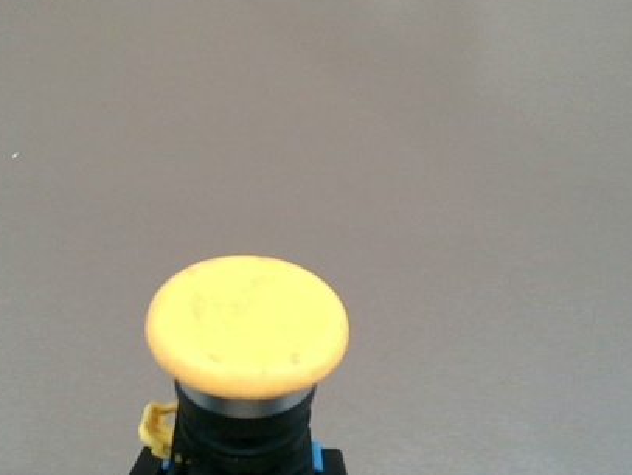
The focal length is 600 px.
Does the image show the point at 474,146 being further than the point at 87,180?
Yes

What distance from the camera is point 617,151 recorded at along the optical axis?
376mm

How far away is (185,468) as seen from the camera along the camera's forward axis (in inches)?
4.90

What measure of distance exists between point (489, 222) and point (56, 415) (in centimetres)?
23.6

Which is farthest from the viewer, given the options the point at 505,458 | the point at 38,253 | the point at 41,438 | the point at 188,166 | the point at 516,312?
the point at 188,166

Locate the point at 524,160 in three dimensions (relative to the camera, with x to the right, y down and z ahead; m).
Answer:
(0.120, -0.044, 0.361)

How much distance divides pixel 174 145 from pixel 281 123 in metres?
0.063

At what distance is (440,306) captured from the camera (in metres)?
0.298

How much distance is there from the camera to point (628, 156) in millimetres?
375

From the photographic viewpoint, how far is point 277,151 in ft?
1.108

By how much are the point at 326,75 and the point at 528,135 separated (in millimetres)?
127

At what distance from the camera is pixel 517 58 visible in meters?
0.411

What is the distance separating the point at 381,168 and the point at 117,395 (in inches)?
7.30

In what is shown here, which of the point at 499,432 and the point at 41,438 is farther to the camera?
the point at 499,432

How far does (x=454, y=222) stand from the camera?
1.076ft

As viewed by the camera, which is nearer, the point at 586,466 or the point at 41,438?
the point at 41,438

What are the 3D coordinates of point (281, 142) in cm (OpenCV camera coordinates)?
(-2.0, -5.3, 34.2)

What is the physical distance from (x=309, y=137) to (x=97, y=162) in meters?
0.117

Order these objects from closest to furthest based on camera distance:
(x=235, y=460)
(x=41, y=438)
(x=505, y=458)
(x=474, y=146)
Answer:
(x=235, y=460), (x=41, y=438), (x=505, y=458), (x=474, y=146)

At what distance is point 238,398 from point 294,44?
32.1 cm

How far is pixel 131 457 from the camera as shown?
235mm

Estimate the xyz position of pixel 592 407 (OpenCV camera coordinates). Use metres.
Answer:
(0.127, 0.079, 0.279)

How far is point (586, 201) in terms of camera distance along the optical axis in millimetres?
350
